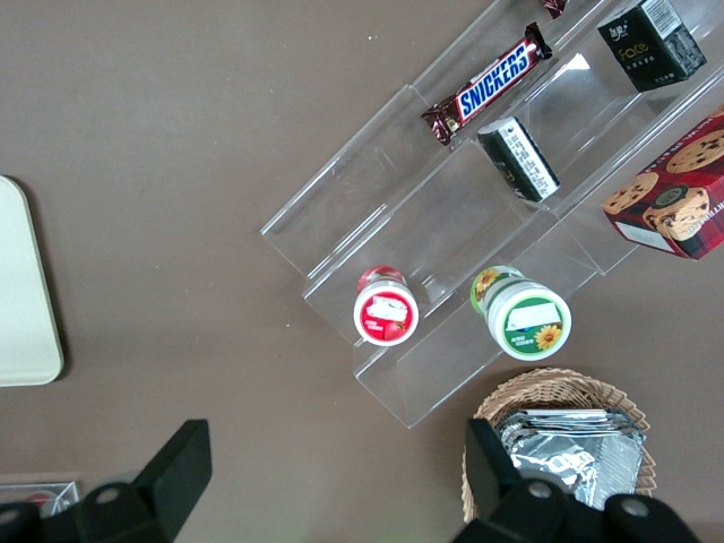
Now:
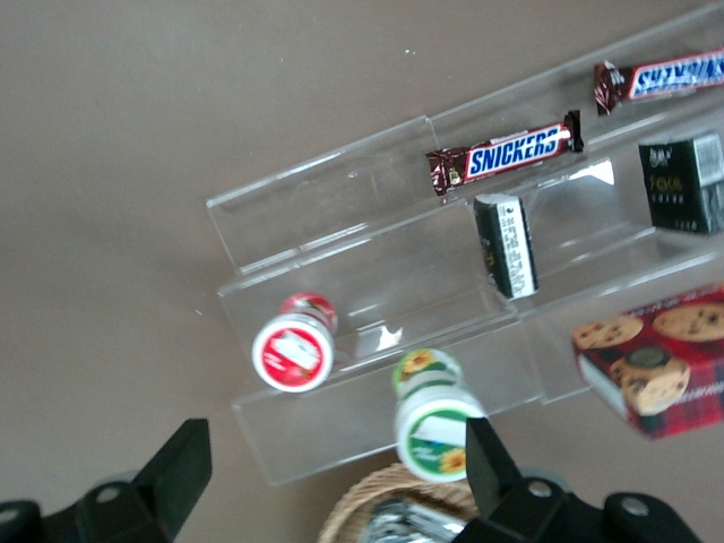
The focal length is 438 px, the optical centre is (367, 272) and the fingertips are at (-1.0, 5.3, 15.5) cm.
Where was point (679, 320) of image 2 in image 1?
[686, 157]
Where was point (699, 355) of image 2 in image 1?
[711, 175]
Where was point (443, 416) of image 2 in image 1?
[523, 305]
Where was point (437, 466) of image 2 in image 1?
[535, 346]
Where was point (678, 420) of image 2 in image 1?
[714, 233]
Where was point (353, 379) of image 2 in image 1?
[439, 317]
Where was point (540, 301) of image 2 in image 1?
[566, 193]
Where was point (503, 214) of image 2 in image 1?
[507, 135]
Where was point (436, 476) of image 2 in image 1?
[537, 355]
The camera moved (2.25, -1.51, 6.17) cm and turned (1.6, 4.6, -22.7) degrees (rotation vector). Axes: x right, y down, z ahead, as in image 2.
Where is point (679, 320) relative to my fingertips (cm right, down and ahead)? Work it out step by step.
Match in image 1: (686, 157)
Lens distortion: small
Corrected for the turn = (686, 157) rotated by (-1.6, -4.6, 22.7) degrees = (651, 293)
Shift in x = 651 - 679 = -28 px
Pixels from centre = 651 - 367 = 284 px
Depth = (focal length · move right - pixels from centre · move ahead) / shift = (438 · 2.25 - 284 · 6.17) / (-28) = (985.5 - 1752.28) / (-28) = -766.78 / (-28) = 27.4 cm
Right of the camera ≈ 19.8 cm
Down from the camera ≈ 3.1 cm
Offset = (right, down, depth) - fingertips = (19.8, 3.1, 27.4) - (-1.0, 5.3, 15.5) = (20.8, -2.2, 11.9) cm
Between the fingers? no
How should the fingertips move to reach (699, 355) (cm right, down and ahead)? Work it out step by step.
Match in image 1: (711, 175)
Lens distortion: small
Corrected for the turn = (711, 175) rotated by (-1.6, -4.6, 22.7) degrees = (665, 318)
Shift in y = 318 - 355 = -37 px
Pixels from centre = 318 - 272 = 46 px
Depth = (focal length · move down - pixels from centre · move ahead) / shift = (438 · (-1.51) - 46 · 6.17) / (-37) = (-661.38 - 283.82) / (-37) = -945.2 / (-37) = 25.5 cm
Right of the camera ≈ 19.6 cm
Down from the camera ≈ 4.9 cm
Offset = (right, down, depth) - fingertips = (19.6, 4.9, 25.5) - (-1.0, 5.3, 15.5) = (20.6, -0.4, 10.0) cm
Between the fingers? no
